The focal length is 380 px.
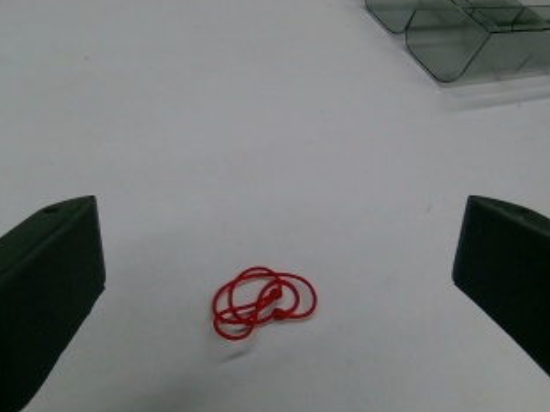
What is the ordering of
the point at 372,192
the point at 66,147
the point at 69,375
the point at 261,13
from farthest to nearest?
the point at 261,13 → the point at 372,192 → the point at 66,147 → the point at 69,375

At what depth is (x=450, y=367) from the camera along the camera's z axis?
6.04 inches

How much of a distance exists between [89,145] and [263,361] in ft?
0.420

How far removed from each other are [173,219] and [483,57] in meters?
0.224

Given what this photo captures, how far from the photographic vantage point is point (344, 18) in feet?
1.004

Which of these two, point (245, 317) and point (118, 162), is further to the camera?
point (118, 162)

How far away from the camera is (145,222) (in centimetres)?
16.1

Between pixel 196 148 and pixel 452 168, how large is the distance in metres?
0.145

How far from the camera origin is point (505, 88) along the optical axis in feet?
0.942

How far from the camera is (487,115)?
0.264 metres

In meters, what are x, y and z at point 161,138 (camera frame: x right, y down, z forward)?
(-0.058, -0.034, 0.191)

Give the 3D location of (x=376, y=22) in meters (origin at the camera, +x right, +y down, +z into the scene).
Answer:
(0.081, -0.149, 0.312)

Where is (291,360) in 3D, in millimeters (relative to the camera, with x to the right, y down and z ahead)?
(6, 57, 140)

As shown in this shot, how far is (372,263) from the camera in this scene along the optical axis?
17.3cm

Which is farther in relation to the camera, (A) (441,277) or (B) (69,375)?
(A) (441,277)

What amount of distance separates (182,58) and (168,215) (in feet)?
0.382

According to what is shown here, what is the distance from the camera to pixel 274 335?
0.144 metres

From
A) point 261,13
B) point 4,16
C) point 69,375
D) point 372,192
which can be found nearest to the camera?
point 69,375

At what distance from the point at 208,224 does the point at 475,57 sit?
8.05 inches

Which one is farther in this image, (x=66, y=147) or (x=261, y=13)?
(x=261, y=13)

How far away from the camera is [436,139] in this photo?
237mm

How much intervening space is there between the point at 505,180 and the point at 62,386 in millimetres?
241

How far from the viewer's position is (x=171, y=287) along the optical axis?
0.481ft
